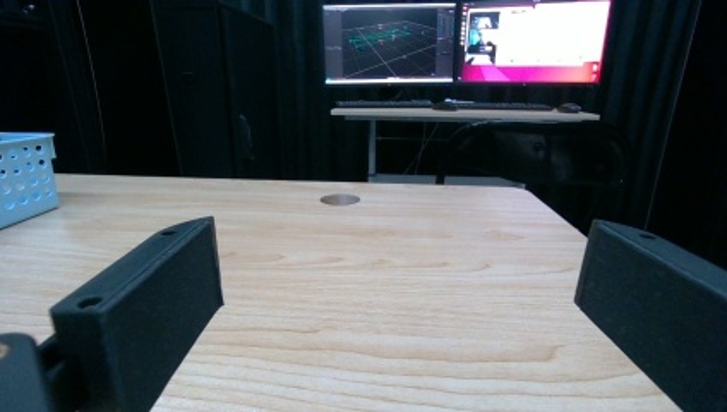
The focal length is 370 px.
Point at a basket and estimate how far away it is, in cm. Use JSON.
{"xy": [26, 175], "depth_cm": 37.7}
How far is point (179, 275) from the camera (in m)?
0.075
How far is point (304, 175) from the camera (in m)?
2.232
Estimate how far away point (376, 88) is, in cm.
193.3
